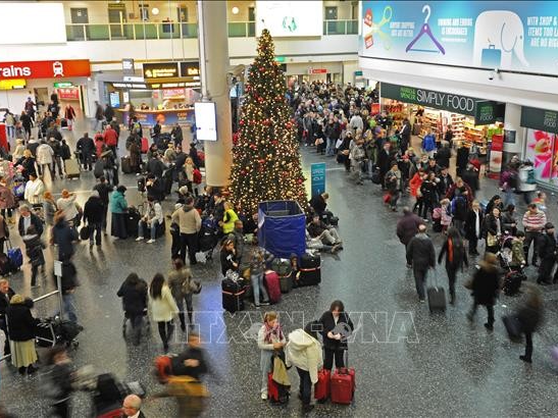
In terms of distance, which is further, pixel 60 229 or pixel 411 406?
pixel 60 229

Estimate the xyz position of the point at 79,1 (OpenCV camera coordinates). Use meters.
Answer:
(-9.92, -10.31, 31.64)

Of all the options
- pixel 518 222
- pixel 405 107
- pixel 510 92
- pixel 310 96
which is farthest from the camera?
pixel 310 96

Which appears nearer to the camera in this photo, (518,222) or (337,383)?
(337,383)

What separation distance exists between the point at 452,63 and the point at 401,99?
4273mm

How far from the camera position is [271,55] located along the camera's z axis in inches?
533

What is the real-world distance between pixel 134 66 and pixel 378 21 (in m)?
10.7

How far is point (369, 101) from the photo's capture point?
97.4 ft

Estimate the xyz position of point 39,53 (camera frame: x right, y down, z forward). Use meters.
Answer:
(-10.44, -6.78, 27.80)

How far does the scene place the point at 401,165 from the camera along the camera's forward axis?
16951 mm

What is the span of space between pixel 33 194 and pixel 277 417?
385 inches

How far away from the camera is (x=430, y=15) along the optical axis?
2136cm

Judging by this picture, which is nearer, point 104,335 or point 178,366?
point 178,366

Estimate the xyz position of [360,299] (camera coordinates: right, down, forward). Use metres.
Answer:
(1.39, 1.54, 10.73)

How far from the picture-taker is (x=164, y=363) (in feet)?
24.2

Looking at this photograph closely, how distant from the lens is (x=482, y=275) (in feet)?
30.5

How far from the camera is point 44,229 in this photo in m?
14.5

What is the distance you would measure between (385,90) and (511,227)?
1510cm

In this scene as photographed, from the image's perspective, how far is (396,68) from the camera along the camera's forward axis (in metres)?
24.3

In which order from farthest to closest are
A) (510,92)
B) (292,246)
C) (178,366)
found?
(510,92)
(292,246)
(178,366)

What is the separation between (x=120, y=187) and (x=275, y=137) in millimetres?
3586

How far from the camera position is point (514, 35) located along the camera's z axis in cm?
1710

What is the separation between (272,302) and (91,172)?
12.1 m
